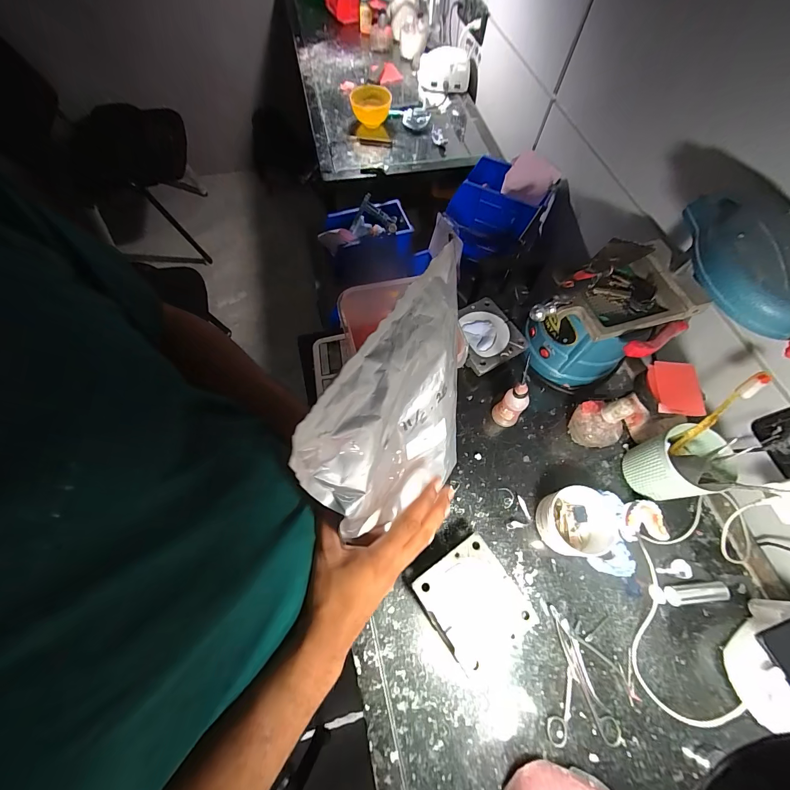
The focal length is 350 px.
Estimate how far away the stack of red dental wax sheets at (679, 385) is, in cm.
48.9
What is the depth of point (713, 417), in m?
0.475
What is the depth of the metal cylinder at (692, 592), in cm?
49.8
